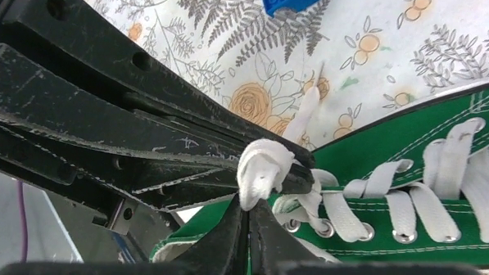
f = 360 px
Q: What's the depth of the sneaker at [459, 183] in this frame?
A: It's about 147 millimetres away.
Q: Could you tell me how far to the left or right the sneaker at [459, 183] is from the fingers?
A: From here, 88 millimetres right.
